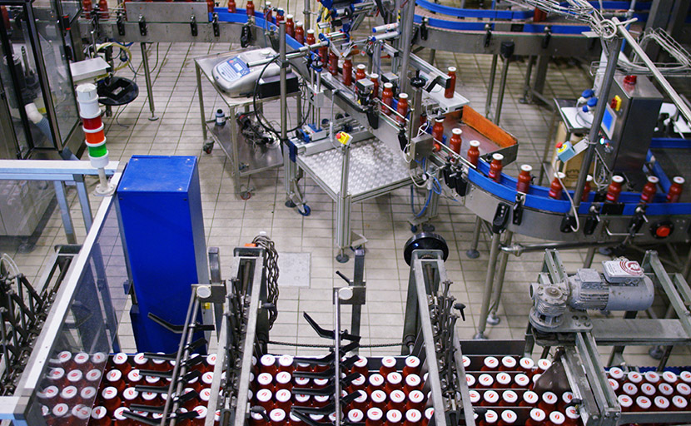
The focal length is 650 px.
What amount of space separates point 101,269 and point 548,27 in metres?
5.07

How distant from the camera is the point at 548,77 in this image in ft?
28.0

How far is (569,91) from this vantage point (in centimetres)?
819

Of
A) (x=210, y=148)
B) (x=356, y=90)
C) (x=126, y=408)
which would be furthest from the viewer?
(x=210, y=148)

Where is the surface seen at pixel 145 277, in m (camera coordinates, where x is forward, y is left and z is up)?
(3.36, 1.03, -0.33)

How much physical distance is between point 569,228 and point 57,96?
15.9 ft

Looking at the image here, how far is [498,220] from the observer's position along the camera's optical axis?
14.1ft

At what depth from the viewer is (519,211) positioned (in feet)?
13.8

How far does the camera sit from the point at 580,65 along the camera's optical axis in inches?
348

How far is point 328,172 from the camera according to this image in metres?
5.45

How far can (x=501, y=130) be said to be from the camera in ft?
16.4

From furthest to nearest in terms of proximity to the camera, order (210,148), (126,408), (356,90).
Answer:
(210,148) → (356,90) → (126,408)

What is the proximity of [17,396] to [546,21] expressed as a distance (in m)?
6.08

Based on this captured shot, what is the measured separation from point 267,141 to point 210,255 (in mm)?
3678

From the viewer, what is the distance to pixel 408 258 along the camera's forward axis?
11.1ft

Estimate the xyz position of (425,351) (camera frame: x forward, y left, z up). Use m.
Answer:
(2.73, -0.34, -0.58)

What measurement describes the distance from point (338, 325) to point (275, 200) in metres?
3.46

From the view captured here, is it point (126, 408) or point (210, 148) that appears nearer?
point (126, 408)

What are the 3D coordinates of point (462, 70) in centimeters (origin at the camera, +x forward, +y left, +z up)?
(871, -156, 191)

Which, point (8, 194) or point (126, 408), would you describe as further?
point (8, 194)

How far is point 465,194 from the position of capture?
176 inches

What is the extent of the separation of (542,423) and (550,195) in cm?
173

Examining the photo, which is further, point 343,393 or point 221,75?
point 221,75
